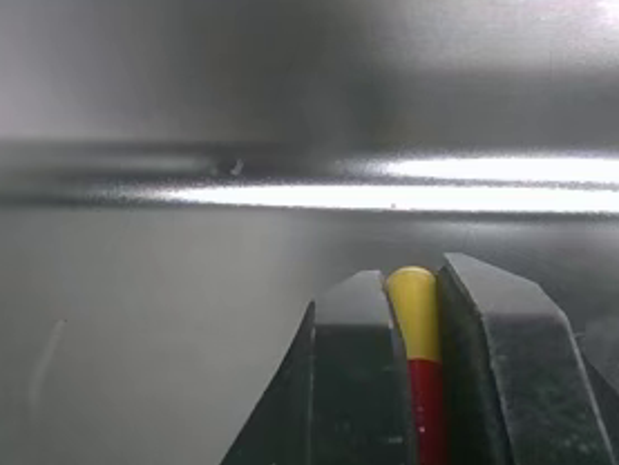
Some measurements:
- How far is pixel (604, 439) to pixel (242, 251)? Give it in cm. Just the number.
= 5.5
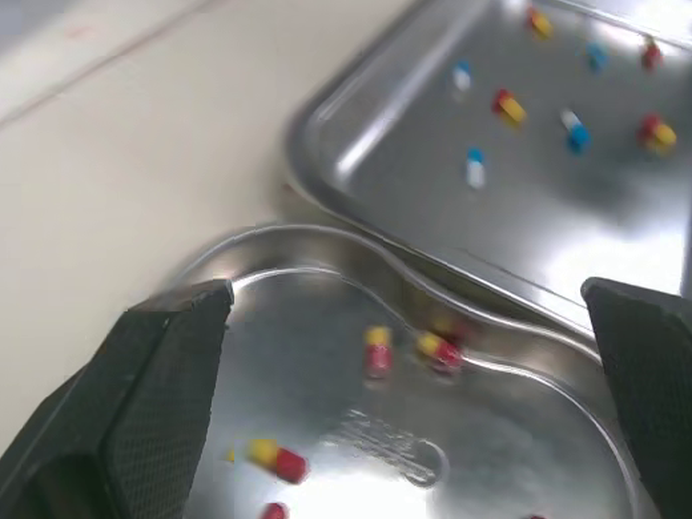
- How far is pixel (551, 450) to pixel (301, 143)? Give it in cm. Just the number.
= 14.8
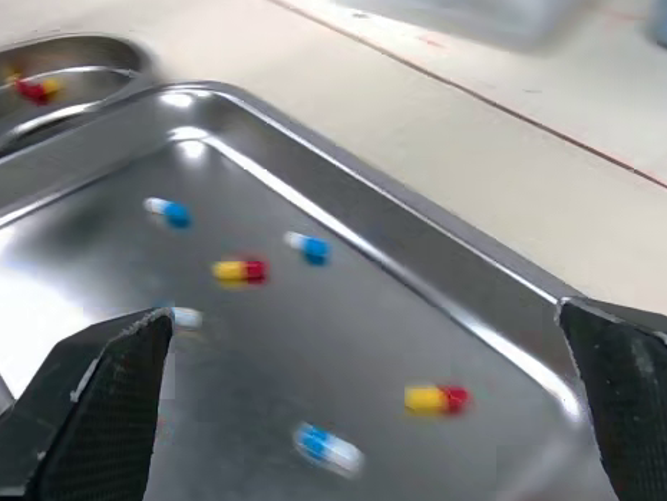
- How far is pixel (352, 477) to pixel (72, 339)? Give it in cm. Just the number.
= 13.4
